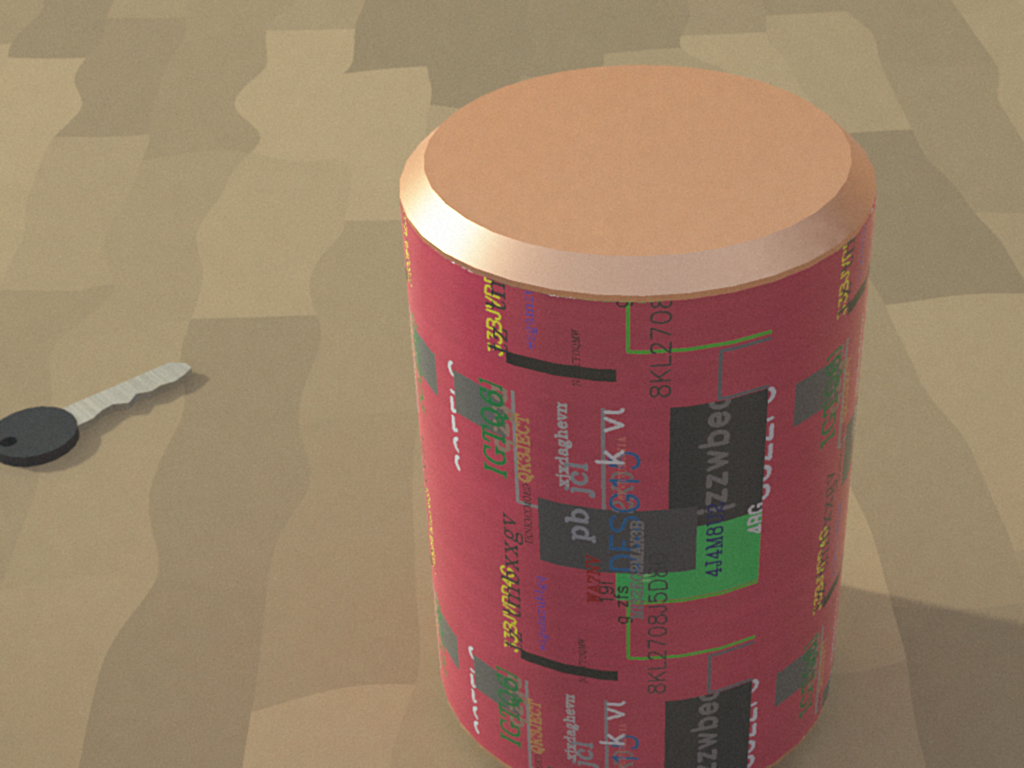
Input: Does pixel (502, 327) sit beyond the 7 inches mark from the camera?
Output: Yep
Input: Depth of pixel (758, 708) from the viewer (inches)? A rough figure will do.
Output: Approx. 11 inches
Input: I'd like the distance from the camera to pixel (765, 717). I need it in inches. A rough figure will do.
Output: Approx. 11 inches
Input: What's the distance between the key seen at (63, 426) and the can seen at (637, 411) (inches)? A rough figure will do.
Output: Approx. 8 inches
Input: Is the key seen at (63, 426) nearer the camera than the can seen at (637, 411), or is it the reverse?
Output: The can
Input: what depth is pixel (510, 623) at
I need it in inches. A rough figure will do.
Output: Approx. 11 inches
